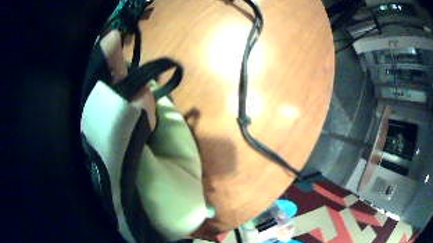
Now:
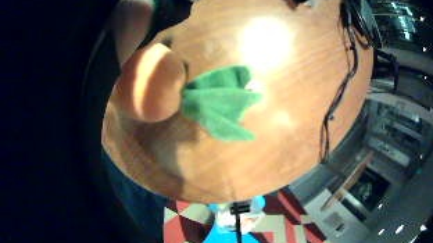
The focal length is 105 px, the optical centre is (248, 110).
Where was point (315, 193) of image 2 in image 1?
[351, 168]
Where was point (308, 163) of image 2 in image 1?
[264, 186]
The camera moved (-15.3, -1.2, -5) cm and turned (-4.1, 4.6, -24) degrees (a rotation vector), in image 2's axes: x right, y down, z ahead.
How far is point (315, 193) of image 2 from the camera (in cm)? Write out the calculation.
Same point in image 1: (351, 168)
Lens distortion: too large to triangulate
Depth ~ 228.8 cm
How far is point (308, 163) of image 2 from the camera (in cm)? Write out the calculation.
Same point in image 1: (264, 186)
Lens distortion: too large to triangulate
Depth ~ 18.1 cm
